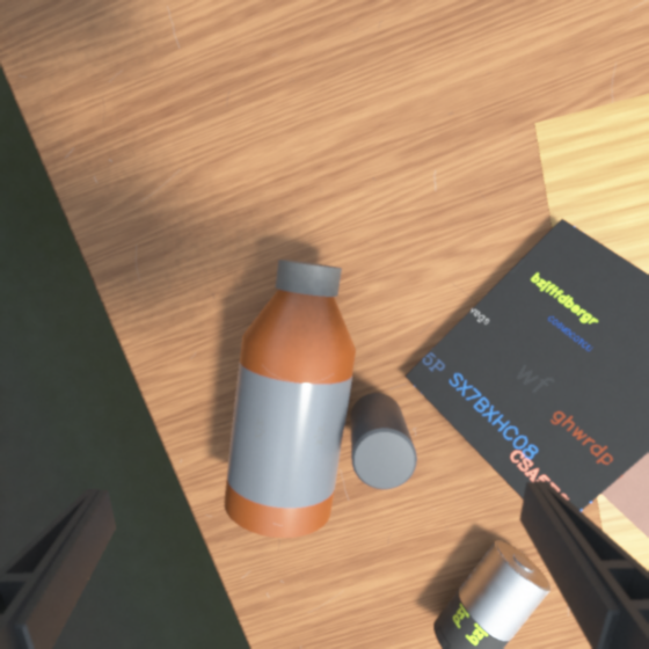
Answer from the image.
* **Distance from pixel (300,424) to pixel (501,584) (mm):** 141
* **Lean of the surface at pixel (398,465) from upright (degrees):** 90
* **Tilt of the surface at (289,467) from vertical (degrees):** 80
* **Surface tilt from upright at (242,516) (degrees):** 59
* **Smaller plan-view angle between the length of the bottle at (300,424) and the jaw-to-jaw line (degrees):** 81
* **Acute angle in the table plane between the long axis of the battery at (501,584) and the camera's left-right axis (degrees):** 59
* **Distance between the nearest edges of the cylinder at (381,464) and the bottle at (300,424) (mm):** 4
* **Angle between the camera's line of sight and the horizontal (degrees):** 81
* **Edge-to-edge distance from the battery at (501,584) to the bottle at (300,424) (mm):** 90
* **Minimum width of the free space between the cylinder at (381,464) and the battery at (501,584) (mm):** 79
